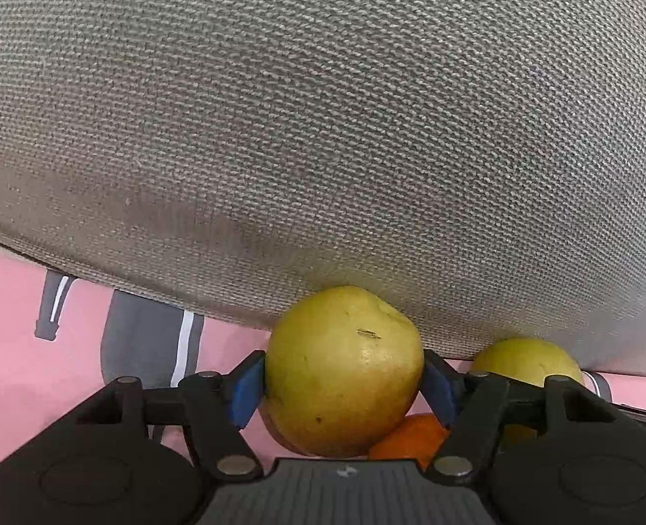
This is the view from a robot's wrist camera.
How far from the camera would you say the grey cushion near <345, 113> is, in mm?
~99mm

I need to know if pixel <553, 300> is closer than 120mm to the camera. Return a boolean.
false

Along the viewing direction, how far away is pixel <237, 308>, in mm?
~160mm

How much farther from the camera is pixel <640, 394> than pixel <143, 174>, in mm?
~120mm

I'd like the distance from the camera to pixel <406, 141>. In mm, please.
~104mm

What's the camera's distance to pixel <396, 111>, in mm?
~99mm

